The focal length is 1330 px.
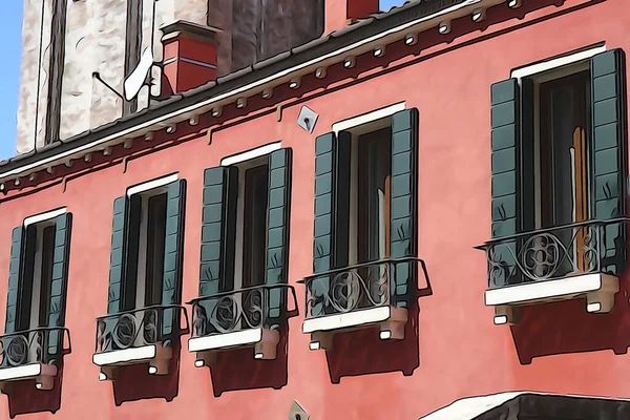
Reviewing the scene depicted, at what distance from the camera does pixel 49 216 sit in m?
17.4

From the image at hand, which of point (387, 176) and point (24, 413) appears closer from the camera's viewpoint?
point (387, 176)

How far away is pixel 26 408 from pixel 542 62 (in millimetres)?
9048

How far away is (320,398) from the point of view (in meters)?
13.0

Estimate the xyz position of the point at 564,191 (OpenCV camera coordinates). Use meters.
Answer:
(2.12, -0.16, 11.28)

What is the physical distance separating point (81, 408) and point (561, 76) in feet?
25.8

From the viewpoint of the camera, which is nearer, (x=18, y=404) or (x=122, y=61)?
(x=18, y=404)

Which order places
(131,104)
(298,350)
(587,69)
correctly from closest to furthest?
(587,69), (298,350), (131,104)

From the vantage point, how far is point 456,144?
1205 centimetres

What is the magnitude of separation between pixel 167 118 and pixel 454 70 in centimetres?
444

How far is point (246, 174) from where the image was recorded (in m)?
14.7

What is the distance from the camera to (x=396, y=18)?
1262cm

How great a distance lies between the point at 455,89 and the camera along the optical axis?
12.2m

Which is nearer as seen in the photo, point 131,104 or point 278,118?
point 278,118

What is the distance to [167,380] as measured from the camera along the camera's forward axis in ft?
49.3

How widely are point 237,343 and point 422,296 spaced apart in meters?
2.36

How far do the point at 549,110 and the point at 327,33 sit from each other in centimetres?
355

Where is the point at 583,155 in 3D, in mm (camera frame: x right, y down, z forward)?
(2253, -454, 11148)

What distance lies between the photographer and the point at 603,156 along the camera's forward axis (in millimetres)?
10609

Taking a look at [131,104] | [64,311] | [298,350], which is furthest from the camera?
[131,104]

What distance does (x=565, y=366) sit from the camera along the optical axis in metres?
10.8

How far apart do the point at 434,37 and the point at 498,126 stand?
1.44 m

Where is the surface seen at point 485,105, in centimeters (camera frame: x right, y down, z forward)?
(152, -93, 1184)
